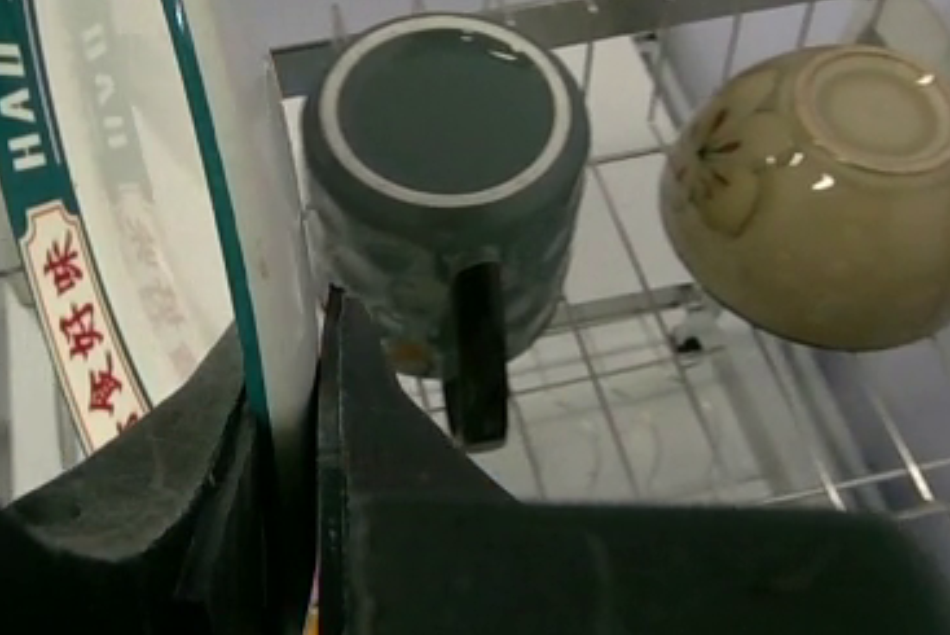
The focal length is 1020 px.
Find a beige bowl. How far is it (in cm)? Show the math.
Location: (832, 187)
Endpoints: (756, 326), (918, 66)
Span in the image = √((918 - 756)² + (326 - 66)²) = 306 px
Actual span ≈ 9.8 cm
Distance from the camera = focal length × actual span / span in the image = 1020 × 9.8 / 306 = 32.7 cm
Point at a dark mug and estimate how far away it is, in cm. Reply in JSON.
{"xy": [441, 128], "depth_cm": 28.8}
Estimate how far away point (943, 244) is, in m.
0.315
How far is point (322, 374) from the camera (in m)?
0.113
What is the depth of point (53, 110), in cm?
25.2
